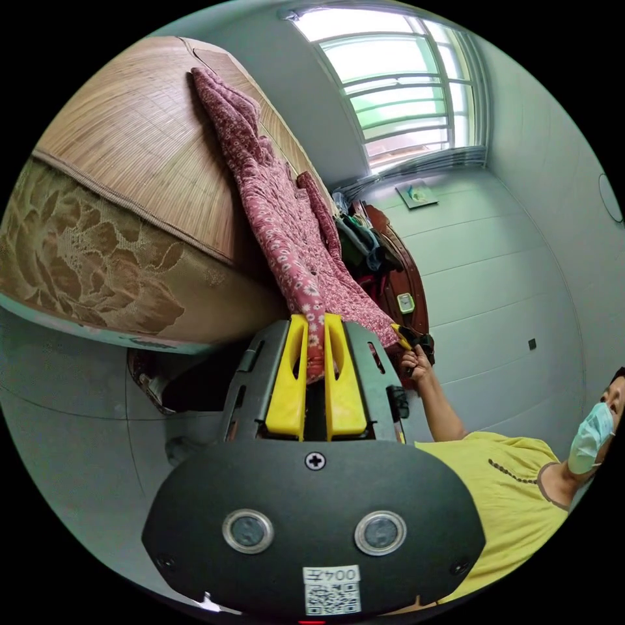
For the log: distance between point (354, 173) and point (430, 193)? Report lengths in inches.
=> 44.8
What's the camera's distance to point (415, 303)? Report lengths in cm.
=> 170.2
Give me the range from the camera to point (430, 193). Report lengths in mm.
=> 1955
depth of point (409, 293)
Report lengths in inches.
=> 67.6
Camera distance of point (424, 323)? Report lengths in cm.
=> 165.8
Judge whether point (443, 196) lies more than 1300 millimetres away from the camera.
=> yes
